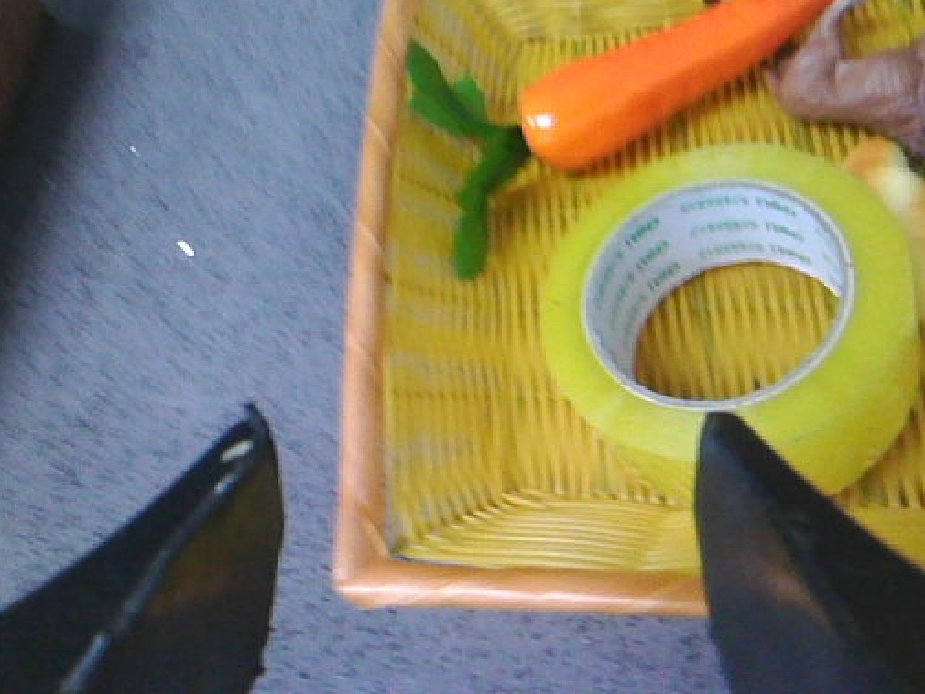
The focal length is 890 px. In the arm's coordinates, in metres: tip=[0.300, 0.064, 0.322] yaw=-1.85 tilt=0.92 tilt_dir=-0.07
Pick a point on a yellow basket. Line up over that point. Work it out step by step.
Yellow basket: pixel (482, 497)
Where the gripper would land: (630, 617)
Gap right in the image ≈ -0.048 m
Gap up in the image ≈ 0.044 m
Image right, in the arm's axes = (cos(yaw), sin(yaw)) = (cos(-1.85), sin(-1.85)) = (-0.276, -0.961)
Image up, in the arm's axes = (-sin(yaw), cos(yaw)) = (0.961, -0.276)
Move = gap right × image right + gap up × image up = -0.048 × (-0.276, -0.961) + 0.044 × (0.961, -0.276) = (0.056, 0.034) m
Target = tip + move = (0.300, 0.064) + (0.056, 0.034) = (0.356, 0.098) m
Length of the move = √(0.056² + 0.034²) = 0.066 m
Lined up before moving (within 0.02 m)? 0.066 ≥ 0.02, so no
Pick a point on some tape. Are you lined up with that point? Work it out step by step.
Tape: pixel (695, 213)
Where the gripper would land: (630, 617)
Gap right in the image ≈ 0.035 m
Gap up in the image ≈ 0.128 m
Image right, in the arm's axes = (cos(yaw), sin(yaw)) = (cos(-1.85), sin(-1.85)) = (-0.276, -0.961)
Image up, in the arm's axes = (-sin(yaw), cos(yaw)) = (0.961, -0.276)
Move = gap right × image right + gap up × image up = 0.035 × (-0.276, -0.961) + 0.128 × (0.961, -0.276) = (0.113, -0.069) m
Target = tip + move = (0.300, 0.064) + (0.113, -0.069) = (0.413, -0.005) m
Length of the move = √(0.113² + (-0.069)²) = 0.132 m
Lined up (within 0.02 m)? 0.132 ≥ 0.02, so no
